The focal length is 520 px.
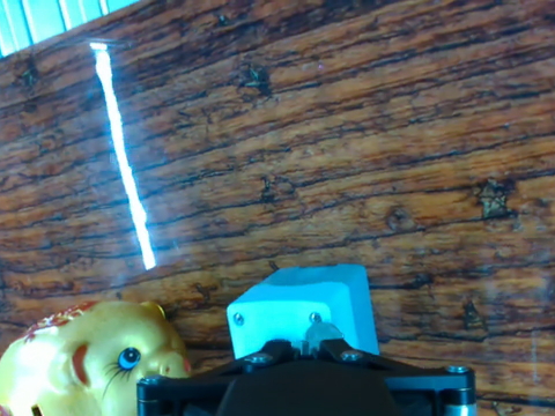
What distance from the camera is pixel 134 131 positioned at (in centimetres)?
42.3

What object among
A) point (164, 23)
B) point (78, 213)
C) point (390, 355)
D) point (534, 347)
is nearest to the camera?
point (534, 347)

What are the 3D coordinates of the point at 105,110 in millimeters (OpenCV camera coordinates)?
(-137, -78, 431)

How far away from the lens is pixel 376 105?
0.333m

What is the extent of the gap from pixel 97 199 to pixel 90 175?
2.1 centimetres

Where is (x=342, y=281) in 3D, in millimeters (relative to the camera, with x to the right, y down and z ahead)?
(41, 46, 327)

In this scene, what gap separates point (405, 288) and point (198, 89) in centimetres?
20.6

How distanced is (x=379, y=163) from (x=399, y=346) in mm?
129

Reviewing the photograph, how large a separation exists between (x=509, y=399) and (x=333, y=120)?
0.709 ft

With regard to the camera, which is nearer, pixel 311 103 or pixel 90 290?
pixel 311 103

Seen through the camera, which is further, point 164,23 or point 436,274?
point 164,23

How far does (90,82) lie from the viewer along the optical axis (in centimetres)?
43.2

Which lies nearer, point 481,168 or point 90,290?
point 481,168

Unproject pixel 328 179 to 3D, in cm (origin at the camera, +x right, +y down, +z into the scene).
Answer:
(3.5, -2.0, 35.7)

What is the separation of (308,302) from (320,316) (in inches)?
0.42

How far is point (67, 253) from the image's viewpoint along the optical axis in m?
0.485

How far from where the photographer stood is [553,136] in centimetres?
29.1

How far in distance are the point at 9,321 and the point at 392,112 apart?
0.438 meters

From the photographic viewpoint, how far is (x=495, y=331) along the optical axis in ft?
1.074

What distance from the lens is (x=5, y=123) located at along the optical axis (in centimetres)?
48.5

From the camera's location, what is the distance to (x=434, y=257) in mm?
336

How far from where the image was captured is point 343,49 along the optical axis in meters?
0.335

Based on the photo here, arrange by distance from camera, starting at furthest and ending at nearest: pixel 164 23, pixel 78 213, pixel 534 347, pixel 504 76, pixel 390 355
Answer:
pixel 78 213 → pixel 164 23 → pixel 390 355 → pixel 534 347 → pixel 504 76
